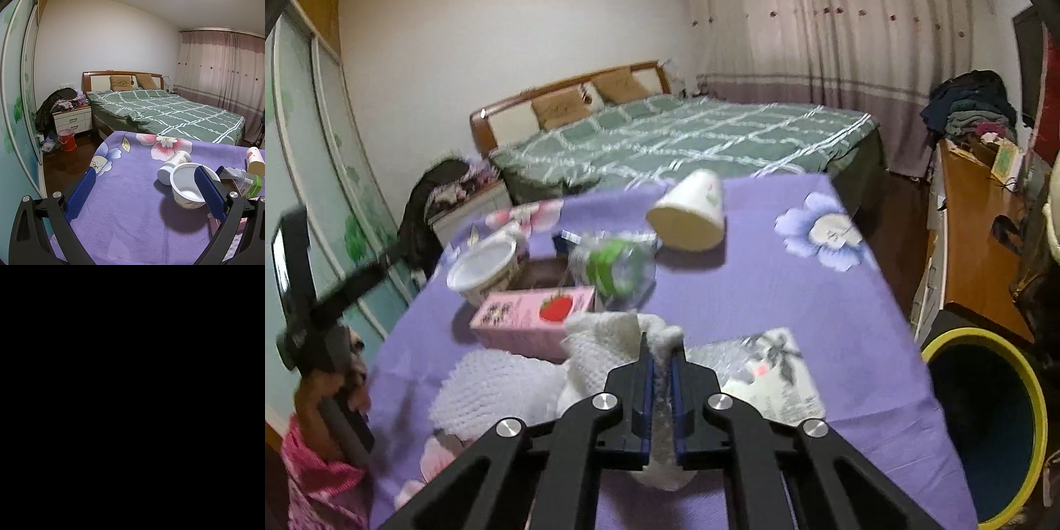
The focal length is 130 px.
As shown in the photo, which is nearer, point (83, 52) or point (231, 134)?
point (231, 134)

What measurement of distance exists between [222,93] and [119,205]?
3140 millimetres

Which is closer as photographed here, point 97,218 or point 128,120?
point 97,218

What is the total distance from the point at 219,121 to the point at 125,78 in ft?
5.877

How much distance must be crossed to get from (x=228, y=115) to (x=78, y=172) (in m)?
2.148

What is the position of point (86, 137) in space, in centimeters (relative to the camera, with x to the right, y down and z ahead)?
(-75.4, 7.2, 194.2)

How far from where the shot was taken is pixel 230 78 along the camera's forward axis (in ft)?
6.585

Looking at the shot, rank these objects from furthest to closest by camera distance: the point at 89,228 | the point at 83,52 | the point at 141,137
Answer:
the point at 83,52 > the point at 141,137 > the point at 89,228

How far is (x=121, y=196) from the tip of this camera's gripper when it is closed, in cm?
11.5

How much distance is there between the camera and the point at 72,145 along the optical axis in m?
1.574

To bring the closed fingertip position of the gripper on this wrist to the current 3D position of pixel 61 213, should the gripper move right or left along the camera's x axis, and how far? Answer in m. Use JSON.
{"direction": "left", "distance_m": 0.051}

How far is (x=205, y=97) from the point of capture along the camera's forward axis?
8.656 ft

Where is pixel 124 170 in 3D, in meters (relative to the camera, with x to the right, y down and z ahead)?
(-0.019, 0.083, 0.269)

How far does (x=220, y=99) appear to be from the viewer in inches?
92.51

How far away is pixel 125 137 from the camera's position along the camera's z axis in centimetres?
37.9

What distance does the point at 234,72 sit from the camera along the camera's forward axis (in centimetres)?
188.0

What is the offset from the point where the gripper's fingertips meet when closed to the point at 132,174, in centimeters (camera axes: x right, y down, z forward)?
(-1.1, 5.3, 13.2)

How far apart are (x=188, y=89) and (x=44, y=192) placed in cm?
355.4

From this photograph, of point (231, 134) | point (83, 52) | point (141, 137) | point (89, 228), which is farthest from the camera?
point (83, 52)

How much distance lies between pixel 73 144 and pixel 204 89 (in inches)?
119.78

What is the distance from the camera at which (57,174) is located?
1.173m

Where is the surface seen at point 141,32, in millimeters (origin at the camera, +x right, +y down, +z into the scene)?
(142, -2190, 2115)

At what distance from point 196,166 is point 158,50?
315.7cm

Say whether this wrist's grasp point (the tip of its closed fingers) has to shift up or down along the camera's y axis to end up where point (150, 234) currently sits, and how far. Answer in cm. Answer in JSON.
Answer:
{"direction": "down", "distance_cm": 11.5}

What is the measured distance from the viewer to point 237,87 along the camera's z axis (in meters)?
1.917

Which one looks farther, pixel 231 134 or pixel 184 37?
pixel 184 37

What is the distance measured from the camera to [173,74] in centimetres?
311.9
